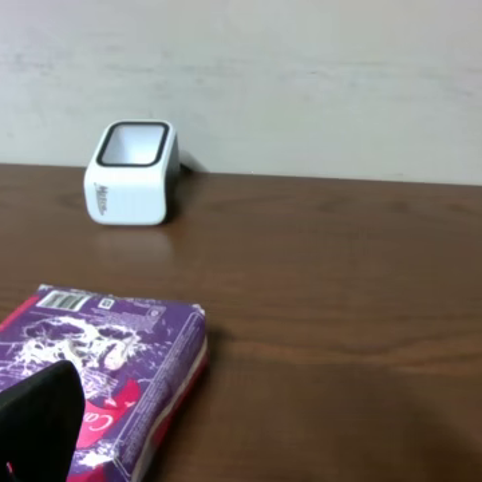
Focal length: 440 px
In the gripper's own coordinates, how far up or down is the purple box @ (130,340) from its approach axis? It's 88 millimetres down in the gripper's frame.
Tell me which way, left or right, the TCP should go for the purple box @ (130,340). Pretty sure it's left.
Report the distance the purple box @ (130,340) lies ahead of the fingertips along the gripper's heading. The purple box @ (130,340): 133 millimetres.
